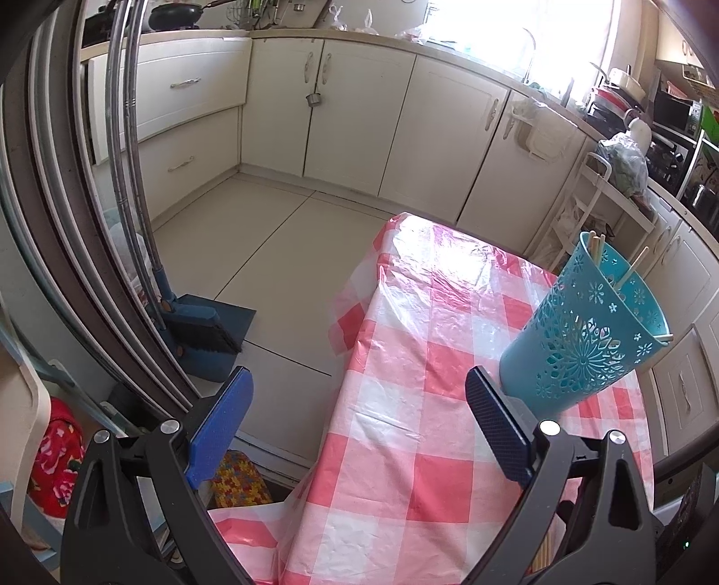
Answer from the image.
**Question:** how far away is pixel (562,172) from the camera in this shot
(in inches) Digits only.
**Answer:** 32.2

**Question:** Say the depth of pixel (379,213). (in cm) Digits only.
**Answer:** 124.8

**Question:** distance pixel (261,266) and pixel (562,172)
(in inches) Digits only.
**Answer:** 48.4

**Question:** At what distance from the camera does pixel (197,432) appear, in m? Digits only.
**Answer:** 0.066

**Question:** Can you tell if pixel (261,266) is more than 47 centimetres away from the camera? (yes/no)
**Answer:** Yes.

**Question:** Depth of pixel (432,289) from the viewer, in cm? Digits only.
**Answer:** 31.7

